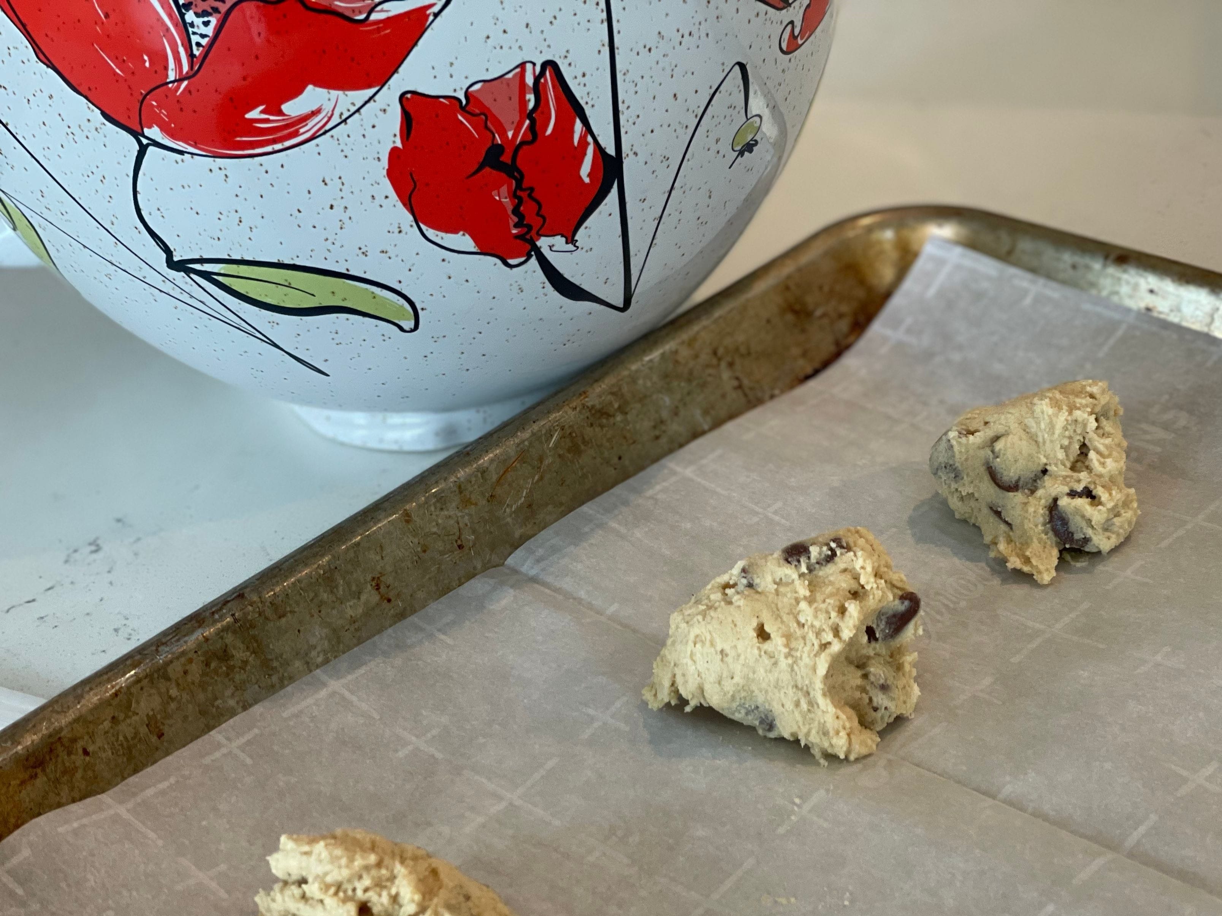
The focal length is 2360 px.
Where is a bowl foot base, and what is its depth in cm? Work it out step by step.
Position in the image: (411, 424)
Edges: (301, 418), (543, 394)
Size in pixels = √((543 − 301)² + (418 − 394)²) = 243 px
Physical size ≈ 5.5 cm
Depth = focal length × physical size ÷ size in pixels = 2360 × 5.5 ÷ 243 = 53.4 cm
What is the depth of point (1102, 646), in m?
0.476
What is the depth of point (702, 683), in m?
0.455
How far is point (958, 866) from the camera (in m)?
0.428
